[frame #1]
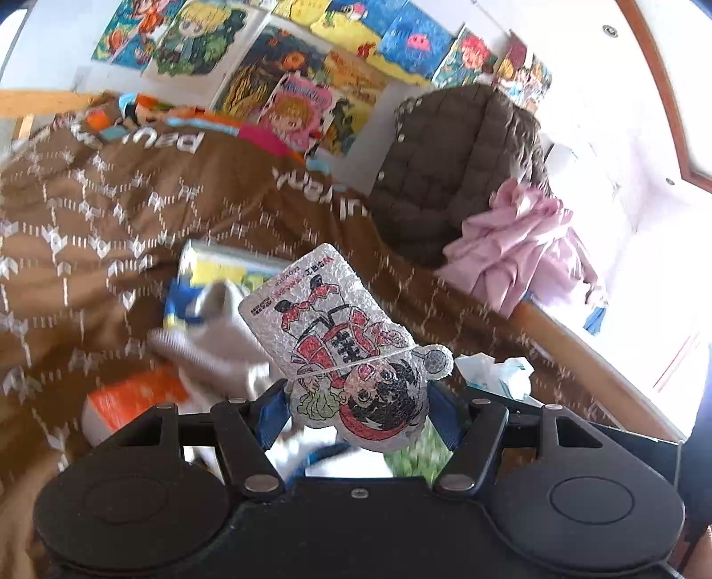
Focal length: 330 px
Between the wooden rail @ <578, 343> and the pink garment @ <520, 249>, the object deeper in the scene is the pink garment.
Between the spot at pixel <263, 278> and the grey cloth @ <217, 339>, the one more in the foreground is the grey cloth @ <217, 339>.
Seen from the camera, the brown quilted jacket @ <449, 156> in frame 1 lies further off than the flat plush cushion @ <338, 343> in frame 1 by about 73.0 centimetres.
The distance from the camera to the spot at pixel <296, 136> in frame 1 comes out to 106.3 centimetres.
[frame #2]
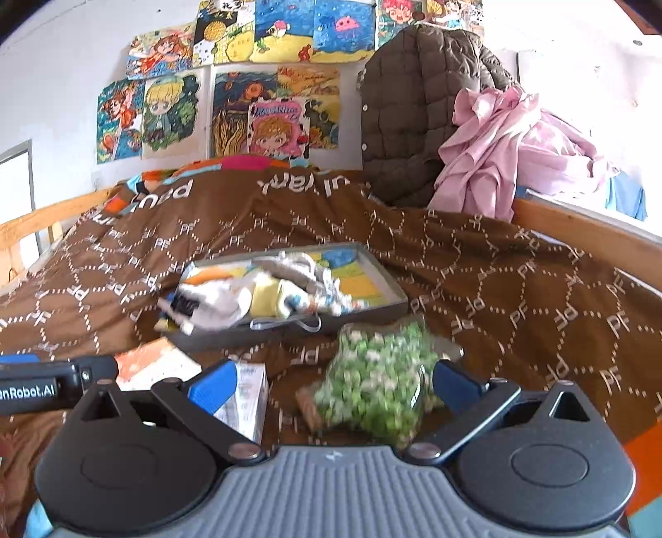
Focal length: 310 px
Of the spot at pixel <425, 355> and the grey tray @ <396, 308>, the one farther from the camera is the grey tray @ <396, 308>.
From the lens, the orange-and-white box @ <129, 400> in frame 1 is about 19.0 centimetres away.
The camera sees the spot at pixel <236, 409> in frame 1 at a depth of 9.4 centimetres.
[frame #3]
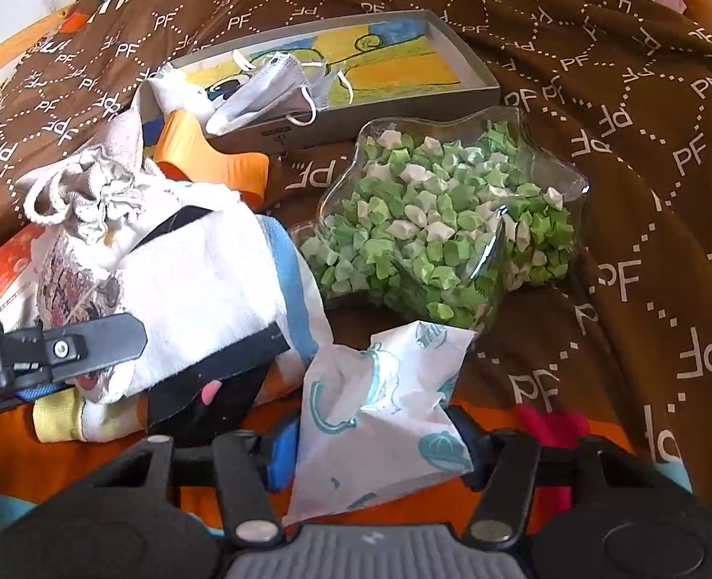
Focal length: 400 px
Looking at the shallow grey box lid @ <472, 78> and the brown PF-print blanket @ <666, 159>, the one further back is the shallow grey box lid.
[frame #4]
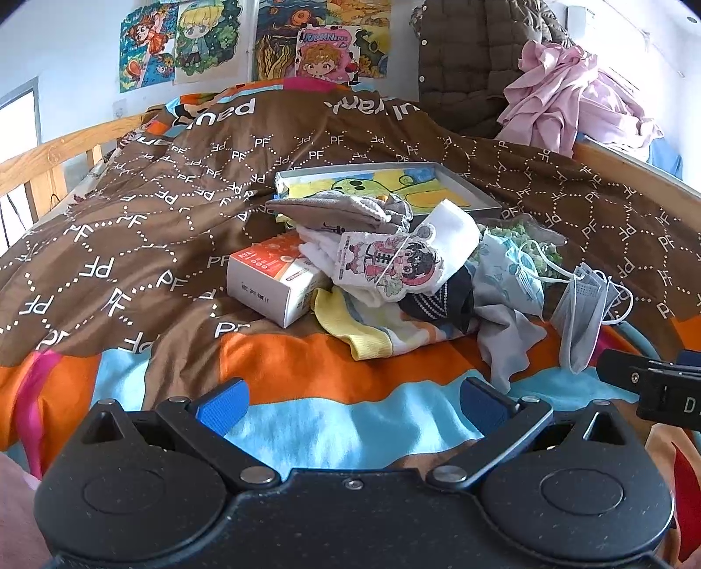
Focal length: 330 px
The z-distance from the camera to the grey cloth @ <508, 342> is 26.4 centimetres.
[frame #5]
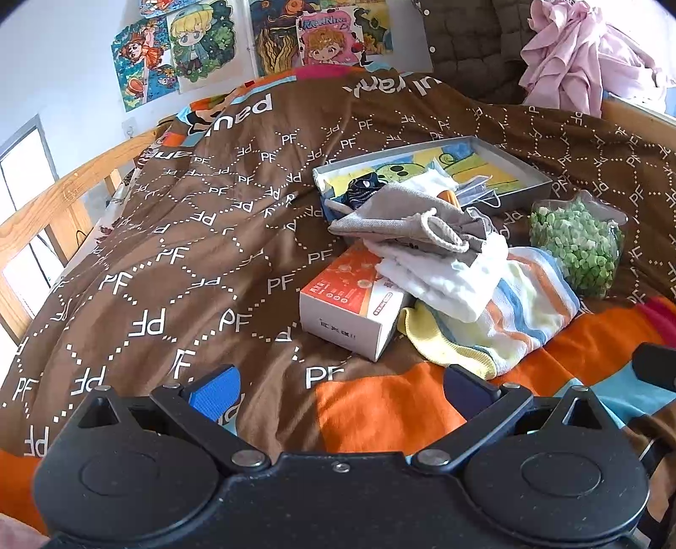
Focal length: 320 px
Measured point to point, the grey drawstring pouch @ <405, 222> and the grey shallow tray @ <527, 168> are 36.6 centimetres apart.
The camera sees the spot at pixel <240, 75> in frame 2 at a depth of 98.6 centimetres.
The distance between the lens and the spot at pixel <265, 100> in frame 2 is 104.8 centimetres.
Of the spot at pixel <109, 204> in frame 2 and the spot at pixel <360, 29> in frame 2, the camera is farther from the spot at pixel <360, 29> in frame 2.
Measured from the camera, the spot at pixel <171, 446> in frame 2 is 5.2 centimetres away.
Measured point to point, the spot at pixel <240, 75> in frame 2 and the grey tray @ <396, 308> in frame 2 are 115.2 centimetres apart.
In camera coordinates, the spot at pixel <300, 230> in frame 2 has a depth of 67.0 centimetres.
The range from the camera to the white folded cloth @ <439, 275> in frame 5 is 26.2 centimetres.
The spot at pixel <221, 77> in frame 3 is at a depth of 43.6 centimetres.
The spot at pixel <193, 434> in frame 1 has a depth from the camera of 8.7 centimetres.
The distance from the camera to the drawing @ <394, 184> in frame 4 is 63.7 centimetres.
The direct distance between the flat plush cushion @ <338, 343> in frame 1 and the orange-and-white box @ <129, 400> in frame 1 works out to 17.4 centimetres.
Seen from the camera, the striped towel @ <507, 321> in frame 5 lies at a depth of 25.2 centimetres.
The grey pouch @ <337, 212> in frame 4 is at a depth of 30.7 centimetres.
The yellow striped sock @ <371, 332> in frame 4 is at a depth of 27.9 centimetres.
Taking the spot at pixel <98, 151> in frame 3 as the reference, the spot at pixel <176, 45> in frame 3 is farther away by 29.9 centimetres.
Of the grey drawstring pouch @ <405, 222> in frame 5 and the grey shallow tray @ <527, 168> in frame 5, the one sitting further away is the grey shallow tray.
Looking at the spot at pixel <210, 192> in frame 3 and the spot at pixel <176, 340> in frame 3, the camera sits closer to the spot at pixel <176, 340> in frame 3.
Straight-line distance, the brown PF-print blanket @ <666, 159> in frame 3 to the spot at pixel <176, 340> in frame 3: 33.3 centimetres.
